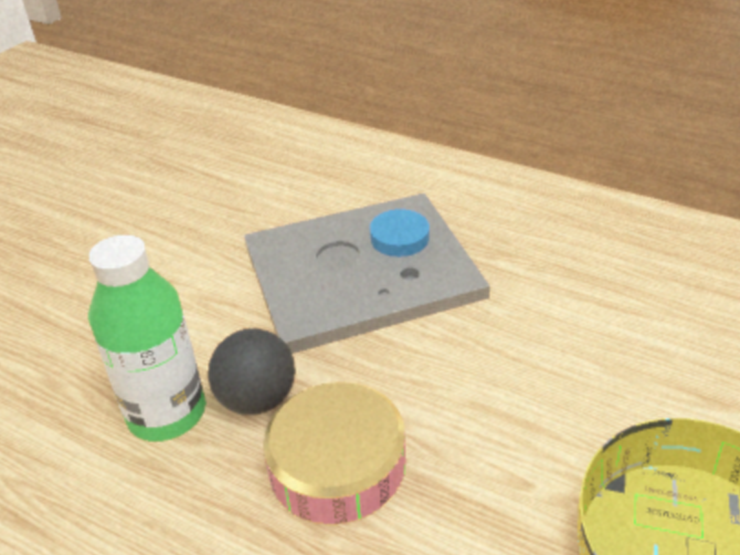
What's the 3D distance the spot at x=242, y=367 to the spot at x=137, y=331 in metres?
0.07

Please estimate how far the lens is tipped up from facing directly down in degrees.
49

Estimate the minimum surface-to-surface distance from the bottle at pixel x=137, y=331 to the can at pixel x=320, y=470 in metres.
0.06

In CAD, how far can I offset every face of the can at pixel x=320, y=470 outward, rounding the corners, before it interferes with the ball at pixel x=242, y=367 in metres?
0.01

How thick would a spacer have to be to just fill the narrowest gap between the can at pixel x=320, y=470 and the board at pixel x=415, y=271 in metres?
0.06

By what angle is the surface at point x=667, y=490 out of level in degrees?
0

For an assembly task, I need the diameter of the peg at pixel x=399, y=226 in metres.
0.05

